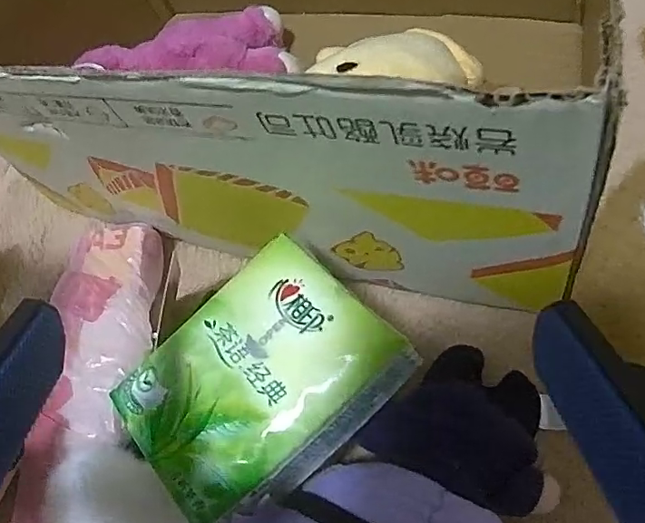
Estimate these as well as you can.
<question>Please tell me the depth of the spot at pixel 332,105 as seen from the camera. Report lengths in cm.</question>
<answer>10.8 centimetres.</answer>
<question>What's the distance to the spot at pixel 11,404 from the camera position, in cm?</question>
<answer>8.4 centimetres.</answer>
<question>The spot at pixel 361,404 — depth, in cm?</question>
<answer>14.2 centimetres.</answer>
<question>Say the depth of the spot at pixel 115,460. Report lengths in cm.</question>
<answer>14.7 centimetres.</answer>
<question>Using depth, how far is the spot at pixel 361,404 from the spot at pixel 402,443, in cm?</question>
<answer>1.8 centimetres.</answer>
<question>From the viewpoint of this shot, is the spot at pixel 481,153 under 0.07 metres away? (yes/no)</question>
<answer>No.</answer>
